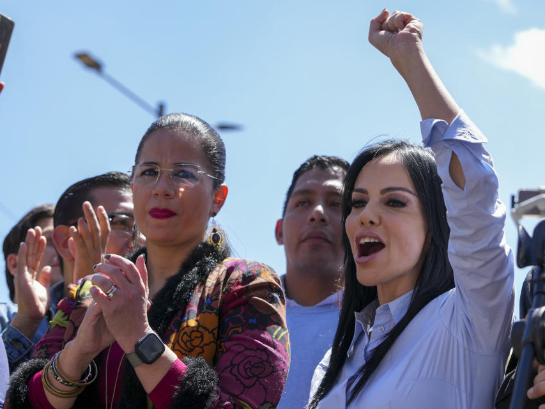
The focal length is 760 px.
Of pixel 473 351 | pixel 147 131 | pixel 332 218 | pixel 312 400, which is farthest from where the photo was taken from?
pixel 332 218

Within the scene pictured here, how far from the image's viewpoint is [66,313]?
3.32 meters

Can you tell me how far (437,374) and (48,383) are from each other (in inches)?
58.8

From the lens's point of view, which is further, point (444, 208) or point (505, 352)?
point (444, 208)

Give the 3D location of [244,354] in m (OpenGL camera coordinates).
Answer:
(-0.10, -0.56, -2.82)

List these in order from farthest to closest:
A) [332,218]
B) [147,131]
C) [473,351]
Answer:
[332,218]
[147,131]
[473,351]

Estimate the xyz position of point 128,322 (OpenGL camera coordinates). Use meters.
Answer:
(-0.52, -0.42, -2.72)

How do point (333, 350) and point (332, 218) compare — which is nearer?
point (333, 350)

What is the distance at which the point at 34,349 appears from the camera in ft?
10.8

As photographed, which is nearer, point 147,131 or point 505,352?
point 505,352

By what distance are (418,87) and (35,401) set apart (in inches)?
74.4

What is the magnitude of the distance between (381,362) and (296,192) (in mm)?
2410

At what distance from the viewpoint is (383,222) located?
297cm

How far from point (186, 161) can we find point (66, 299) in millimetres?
822

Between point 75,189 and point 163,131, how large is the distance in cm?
138

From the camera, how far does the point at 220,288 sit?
10.1 ft

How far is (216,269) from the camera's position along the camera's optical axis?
3223 mm

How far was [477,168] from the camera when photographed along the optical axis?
2.42 meters

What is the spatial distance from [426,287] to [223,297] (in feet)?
2.63

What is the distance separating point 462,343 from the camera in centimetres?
254

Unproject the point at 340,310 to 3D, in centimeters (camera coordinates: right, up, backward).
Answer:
(30, -46, -328)

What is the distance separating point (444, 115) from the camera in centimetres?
252

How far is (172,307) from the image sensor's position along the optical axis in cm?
304
